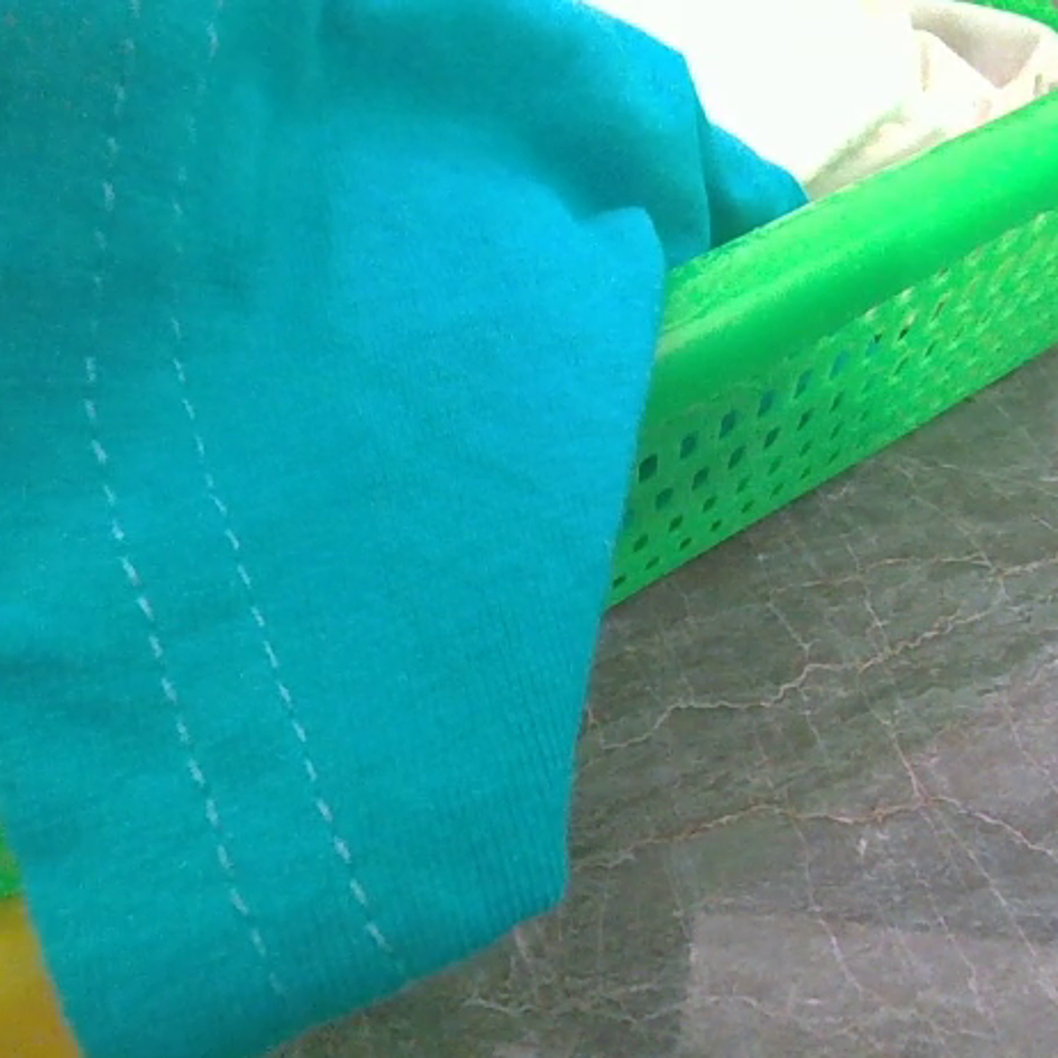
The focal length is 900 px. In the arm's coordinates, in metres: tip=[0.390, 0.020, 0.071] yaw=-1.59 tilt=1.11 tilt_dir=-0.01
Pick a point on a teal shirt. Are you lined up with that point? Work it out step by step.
Teal shirt: pixel (259, 459)
Spot straight below the gripper: (661, 1004)
Error right in the picture: about -0.027 m
Error up in the picture: about 0.016 m
Picture right, in the arm's axes = (cos(yaw), sin(yaw)) = (cos(-1.59), sin(-1.59)) = (-0.019, -1.000)
Picture up, in the arm's axes = (-sin(yaw), cos(yaw)) = (1.000, -0.019)
Move = error right * picture right + error up * picture up = -0.027 * (-0.019, -1.000) + 0.016 * (1.000, -0.019) = (0.017, 0.027) m
New position = tip + move = (0.390, 0.020) + (0.017, 0.027) = (0.407, 0.047) m
Distance to move = sqrt(0.017^2 + 0.027^2) = 0.032 m
Lined up (within 0.02 m)? 0.032 >= 0.02, so no
